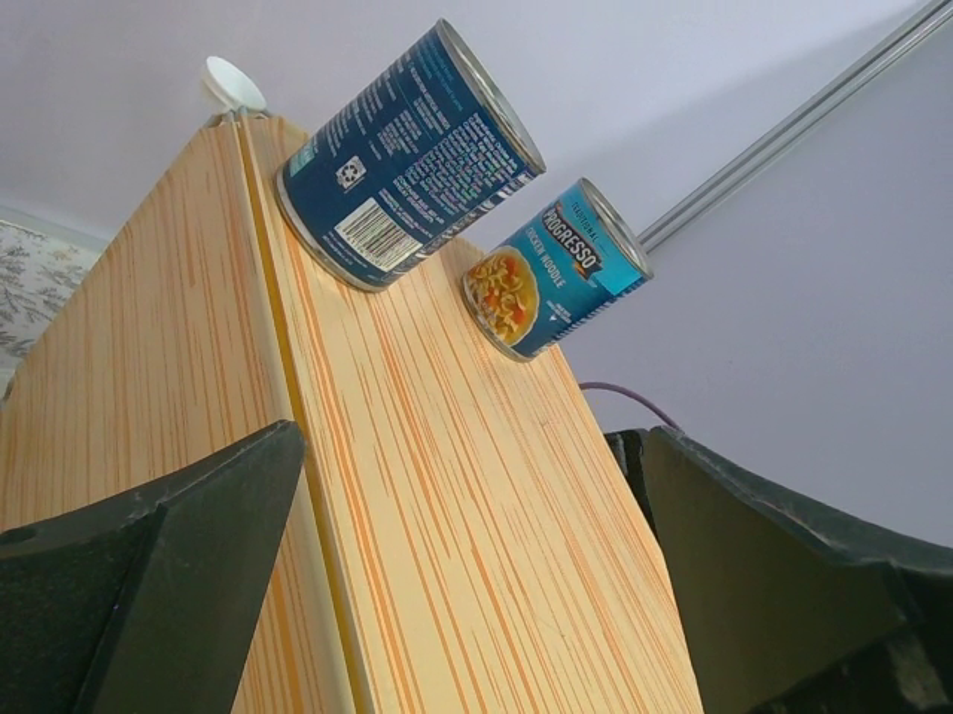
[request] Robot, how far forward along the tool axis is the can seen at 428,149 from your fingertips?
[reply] Around 15.8 cm
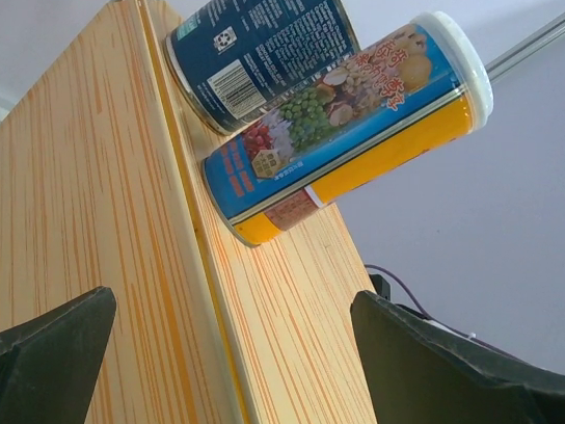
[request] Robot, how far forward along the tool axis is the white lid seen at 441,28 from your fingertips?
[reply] Around 11.1 cm
